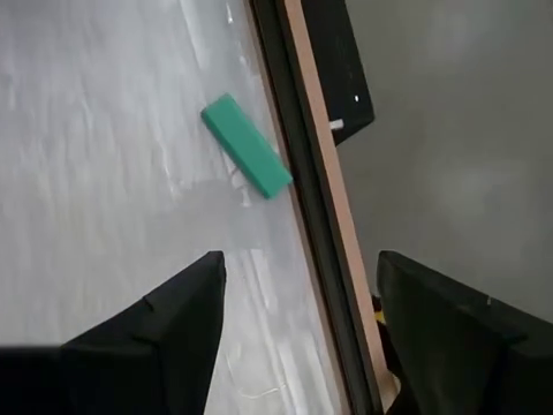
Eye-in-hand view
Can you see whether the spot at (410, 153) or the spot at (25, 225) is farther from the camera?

spot at (410, 153)

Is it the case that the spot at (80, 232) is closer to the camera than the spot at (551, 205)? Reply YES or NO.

YES

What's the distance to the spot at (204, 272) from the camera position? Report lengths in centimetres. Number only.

8.8

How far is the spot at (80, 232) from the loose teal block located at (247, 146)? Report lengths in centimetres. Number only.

13.3

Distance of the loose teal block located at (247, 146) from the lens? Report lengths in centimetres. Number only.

26.4

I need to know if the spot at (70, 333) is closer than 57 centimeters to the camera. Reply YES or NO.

YES

